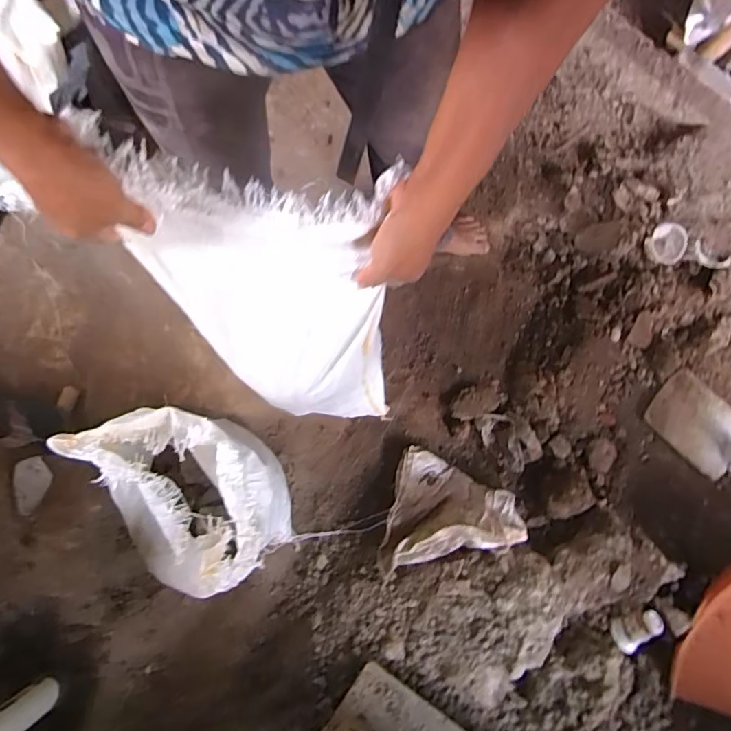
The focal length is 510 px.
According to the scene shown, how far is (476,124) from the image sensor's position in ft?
1.331

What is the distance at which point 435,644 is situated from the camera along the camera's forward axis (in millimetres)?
970

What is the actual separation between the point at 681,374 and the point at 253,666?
1133 mm

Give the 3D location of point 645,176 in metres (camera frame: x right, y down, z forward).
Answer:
(0.692, -0.468, 1.257)

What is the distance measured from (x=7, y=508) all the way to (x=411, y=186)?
1.125 meters

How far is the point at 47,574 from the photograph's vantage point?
104.0 cm

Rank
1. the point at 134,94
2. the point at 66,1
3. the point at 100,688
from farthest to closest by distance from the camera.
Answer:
1. the point at 66,1
2. the point at 100,688
3. the point at 134,94

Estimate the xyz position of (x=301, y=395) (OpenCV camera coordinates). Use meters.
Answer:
(-0.094, 0.044, 0.745)

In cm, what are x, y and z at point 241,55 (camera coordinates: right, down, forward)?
(-12.4, -30.9, 50.7)

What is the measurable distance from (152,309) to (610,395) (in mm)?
1065

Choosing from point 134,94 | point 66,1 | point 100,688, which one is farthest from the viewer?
point 66,1

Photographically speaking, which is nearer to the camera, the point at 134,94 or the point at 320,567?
the point at 134,94

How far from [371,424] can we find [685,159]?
984 millimetres

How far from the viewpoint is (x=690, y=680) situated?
1035 millimetres

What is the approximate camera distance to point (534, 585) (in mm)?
970

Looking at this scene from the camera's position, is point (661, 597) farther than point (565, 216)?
No

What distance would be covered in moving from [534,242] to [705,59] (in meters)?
0.699

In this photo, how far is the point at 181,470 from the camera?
33.97 inches

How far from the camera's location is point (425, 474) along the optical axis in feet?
3.571

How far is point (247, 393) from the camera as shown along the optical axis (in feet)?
3.767

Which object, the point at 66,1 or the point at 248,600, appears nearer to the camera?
the point at 248,600

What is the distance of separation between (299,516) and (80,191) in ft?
2.713

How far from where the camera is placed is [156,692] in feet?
3.175
